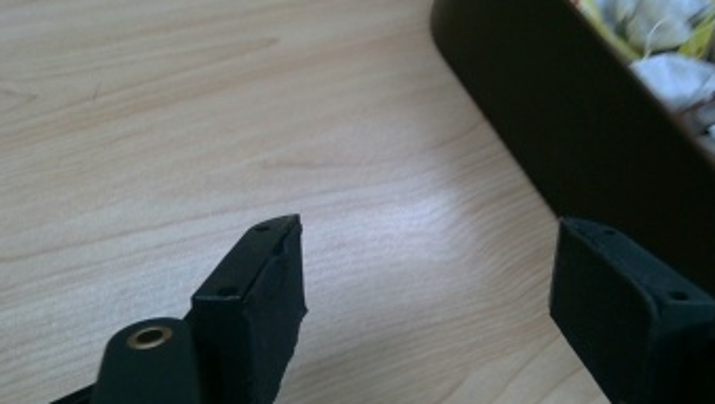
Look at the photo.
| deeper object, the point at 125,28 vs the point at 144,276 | The point at 125,28. |
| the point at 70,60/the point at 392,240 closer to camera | The point at 392,240. |
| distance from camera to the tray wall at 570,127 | 5.7 in. |
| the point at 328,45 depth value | 7.8 in. |
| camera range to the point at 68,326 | 5.4 in. |
